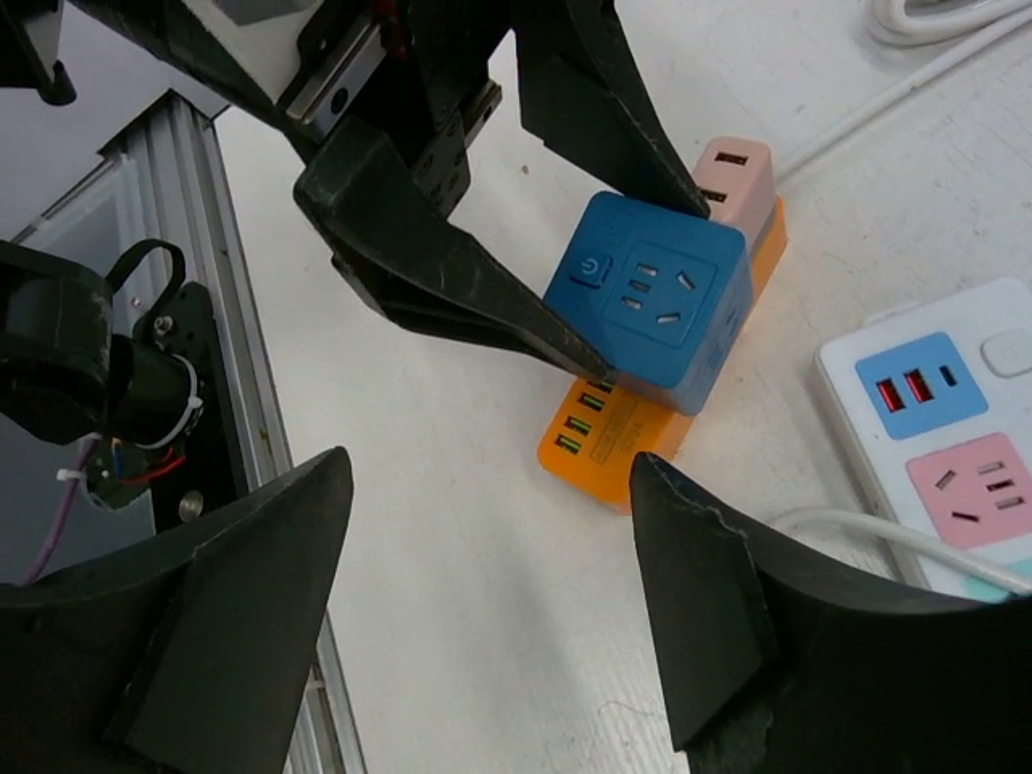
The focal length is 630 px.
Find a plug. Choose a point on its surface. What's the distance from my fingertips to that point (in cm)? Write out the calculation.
Where the fingertips would meet: at (489, 467), depth ≈ 14.9 cm
Plug: at (653, 282), depth ≈ 21.5 cm
Ahead = object depth − fingertip depth = 21.5 − 14.9 = 6.6 cm
Right of the fingertips ≈ 5.3 cm
Down from the fingertips ≈ -5.5 cm
Total distance = √(ahead² + right² + down²) = √(6.6² + 5.3² + (-5.5)²) = 10.1 cm
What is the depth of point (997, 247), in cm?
26.5
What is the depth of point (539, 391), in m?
0.332
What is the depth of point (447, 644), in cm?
30.9
